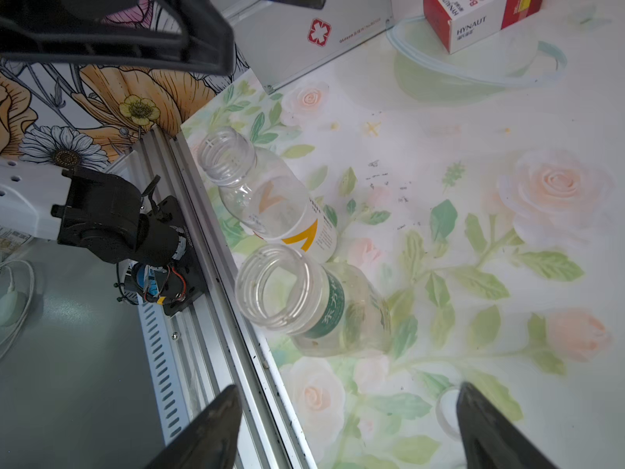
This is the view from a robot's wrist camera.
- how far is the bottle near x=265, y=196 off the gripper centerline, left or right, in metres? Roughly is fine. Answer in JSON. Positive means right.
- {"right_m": -0.07}
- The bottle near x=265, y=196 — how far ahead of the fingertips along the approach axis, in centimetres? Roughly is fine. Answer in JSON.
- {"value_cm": 15}
